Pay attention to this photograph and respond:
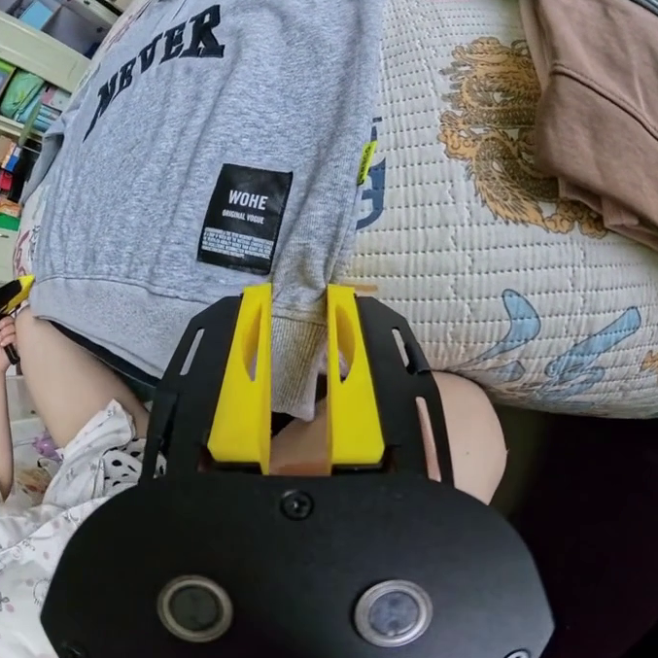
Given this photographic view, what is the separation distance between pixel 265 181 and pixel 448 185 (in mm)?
138

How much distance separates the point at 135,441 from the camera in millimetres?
412

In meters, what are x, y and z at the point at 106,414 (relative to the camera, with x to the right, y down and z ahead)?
(-0.414, 0.177, 0.401)

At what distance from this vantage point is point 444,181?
0.546 ft

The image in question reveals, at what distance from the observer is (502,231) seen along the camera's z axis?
6.28 inches

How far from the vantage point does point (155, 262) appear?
0.22 metres

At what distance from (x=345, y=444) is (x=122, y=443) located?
53.1cm

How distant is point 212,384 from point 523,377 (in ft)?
0.72

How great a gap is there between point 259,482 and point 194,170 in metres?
0.26

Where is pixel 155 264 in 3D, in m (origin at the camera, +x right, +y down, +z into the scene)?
(-0.162, -0.058, 0.219)

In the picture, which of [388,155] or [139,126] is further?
[139,126]

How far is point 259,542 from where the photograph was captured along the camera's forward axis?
4.2cm

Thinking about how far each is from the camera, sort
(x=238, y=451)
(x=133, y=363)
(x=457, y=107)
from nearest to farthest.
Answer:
(x=238, y=451) → (x=457, y=107) → (x=133, y=363)

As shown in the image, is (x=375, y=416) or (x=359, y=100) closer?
(x=375, y=416)

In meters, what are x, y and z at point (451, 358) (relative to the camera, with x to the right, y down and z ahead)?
(0.093, 0.023, 0.199)

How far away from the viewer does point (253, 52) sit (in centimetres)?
17.7

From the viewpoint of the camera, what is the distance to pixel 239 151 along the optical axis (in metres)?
0.20

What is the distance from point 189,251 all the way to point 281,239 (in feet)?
0.29

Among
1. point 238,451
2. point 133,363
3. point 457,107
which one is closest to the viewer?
point 238,451

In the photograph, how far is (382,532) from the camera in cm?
4.5

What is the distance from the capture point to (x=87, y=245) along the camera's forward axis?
258mm

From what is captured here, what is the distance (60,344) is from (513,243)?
27.68 inches

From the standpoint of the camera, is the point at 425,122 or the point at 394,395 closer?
the point at 394,395
